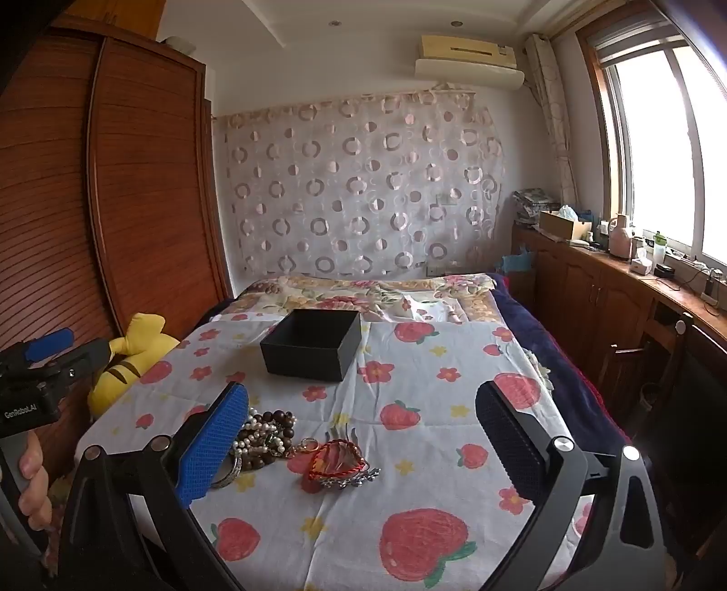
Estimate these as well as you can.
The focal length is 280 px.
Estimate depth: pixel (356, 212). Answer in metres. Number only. 2.104
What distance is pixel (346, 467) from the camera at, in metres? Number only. 0.256
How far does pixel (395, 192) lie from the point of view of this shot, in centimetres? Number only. 202.3
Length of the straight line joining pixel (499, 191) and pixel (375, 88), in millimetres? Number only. 1276
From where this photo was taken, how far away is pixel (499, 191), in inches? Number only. 75.3
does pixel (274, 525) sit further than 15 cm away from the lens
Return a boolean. True
